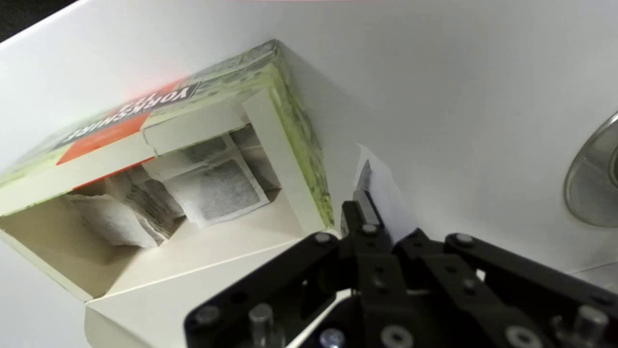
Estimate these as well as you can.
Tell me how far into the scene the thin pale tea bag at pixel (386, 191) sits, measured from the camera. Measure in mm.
158 millimeters.
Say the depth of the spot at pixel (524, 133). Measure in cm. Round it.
40 centimeters.
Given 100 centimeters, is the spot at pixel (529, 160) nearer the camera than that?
Yes.
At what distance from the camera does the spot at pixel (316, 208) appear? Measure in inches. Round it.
10 inches.
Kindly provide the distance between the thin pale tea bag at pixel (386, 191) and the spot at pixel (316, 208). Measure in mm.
111 millimeters.
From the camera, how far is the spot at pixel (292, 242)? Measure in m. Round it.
0.28 meters.
